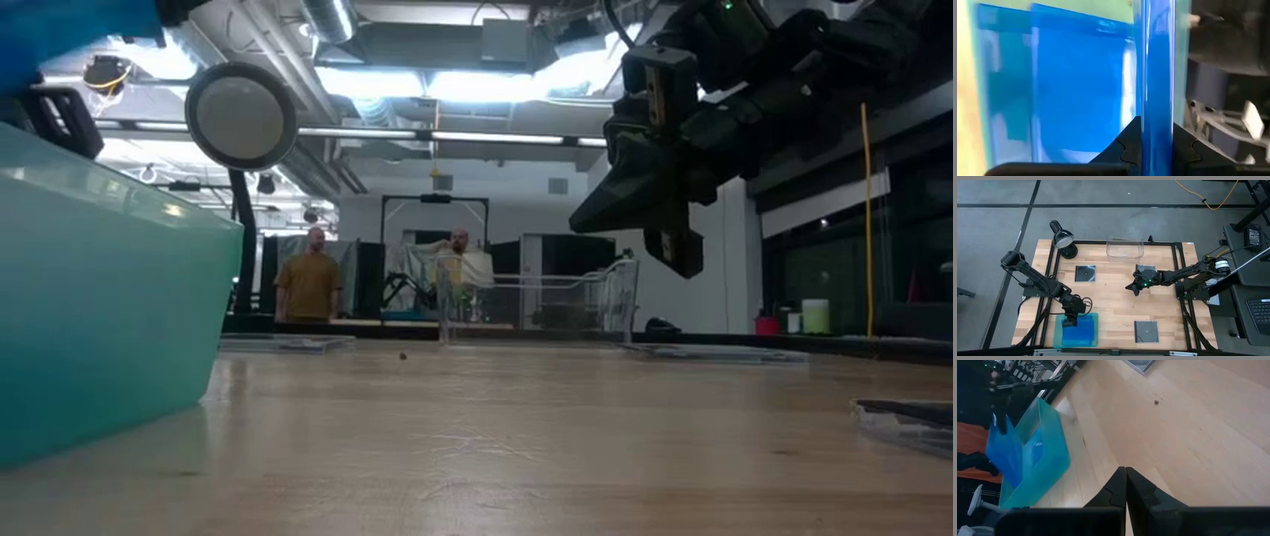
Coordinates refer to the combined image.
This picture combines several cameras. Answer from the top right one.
Operator: Estimate the camera's range to the bright blue jewel case at <1154, 59>. Give it in mm. A rough figure will do. Answer in a sentence.
Robot: That's 68 mm.
Operator: Depth ordering question: the spot at pixel <958, 32> in front of the spot at pixel <1241, 89> relative to the camera? Yes or no?
Robot: yes
Operator: Which has the lower depth value, the spot at pixel <1219, 155> or the spot at pixel <1022, 172>? Tell me briefly.
Robot: The spot at pixel <1022, 172>, it seems.
Operator: Tell me the distance from the camera to the spot at pixel <977, 156>. Give it in mm. A rough figure will do. Answer in a sentence.
Robot: Its depth is about 153 mm.
